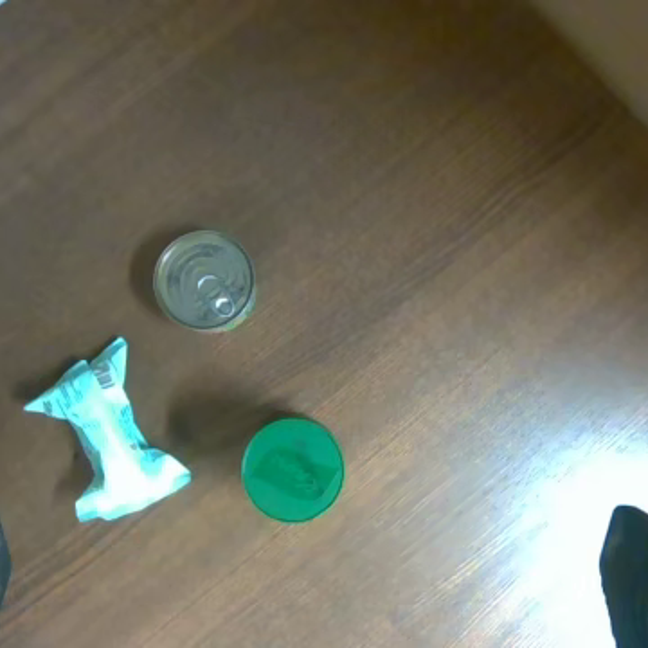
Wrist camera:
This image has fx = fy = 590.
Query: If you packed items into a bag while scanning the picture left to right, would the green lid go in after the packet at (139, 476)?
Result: Yes.
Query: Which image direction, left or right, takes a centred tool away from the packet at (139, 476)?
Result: Right.
